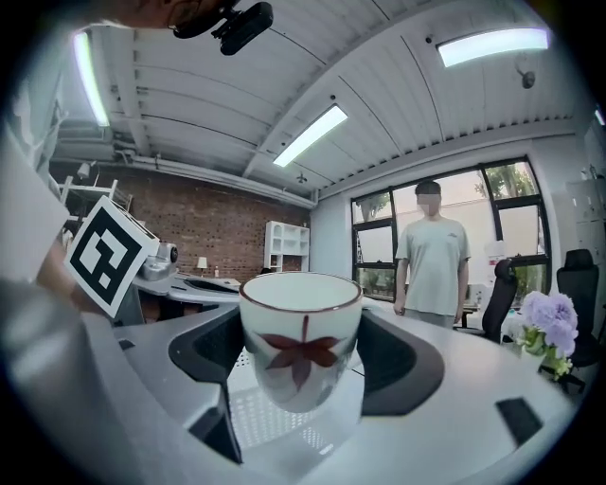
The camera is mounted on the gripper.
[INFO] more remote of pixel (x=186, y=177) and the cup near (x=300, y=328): Pixel (x=186, y=177)
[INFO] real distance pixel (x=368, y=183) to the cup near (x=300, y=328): 10.0 feet
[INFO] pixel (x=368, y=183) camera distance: 8.4 feet
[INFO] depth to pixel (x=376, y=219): 8.9 feet
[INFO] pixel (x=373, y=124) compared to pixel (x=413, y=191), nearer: Pixel (x=373, y=124)
